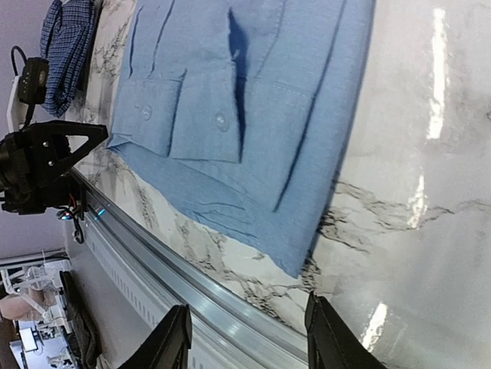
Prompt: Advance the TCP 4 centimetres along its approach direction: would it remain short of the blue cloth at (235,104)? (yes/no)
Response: Yes

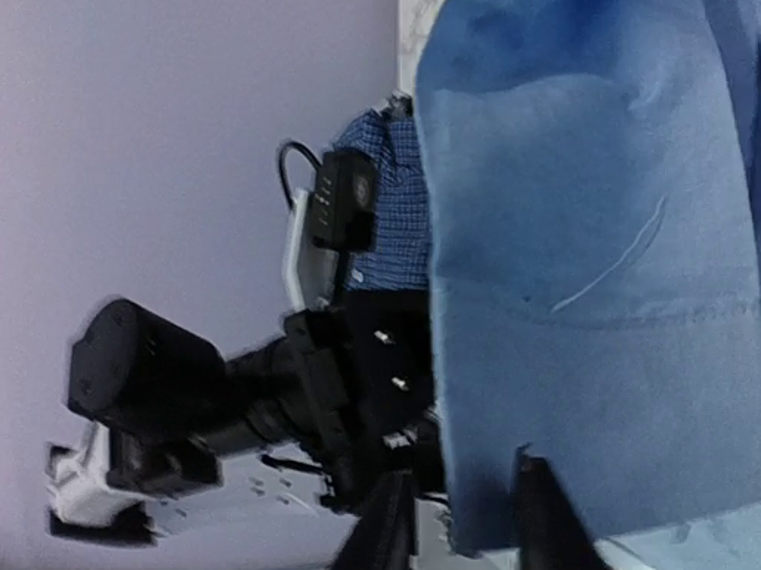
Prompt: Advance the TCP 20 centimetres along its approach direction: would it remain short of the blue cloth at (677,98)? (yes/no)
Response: No

